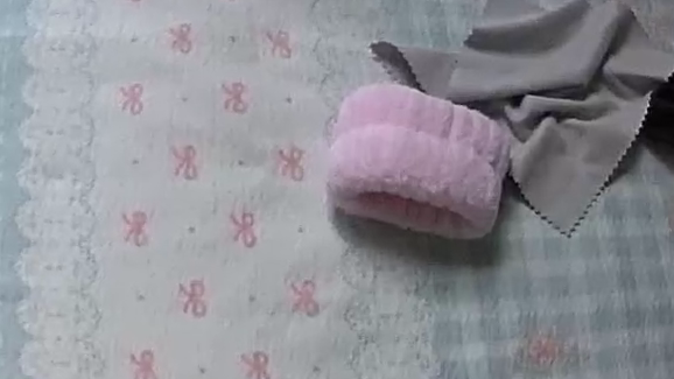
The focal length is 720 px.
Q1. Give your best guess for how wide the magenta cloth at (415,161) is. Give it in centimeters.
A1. 7.2

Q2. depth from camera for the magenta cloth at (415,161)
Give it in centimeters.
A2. 28.6

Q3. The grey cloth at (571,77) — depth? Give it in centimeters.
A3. 34.8

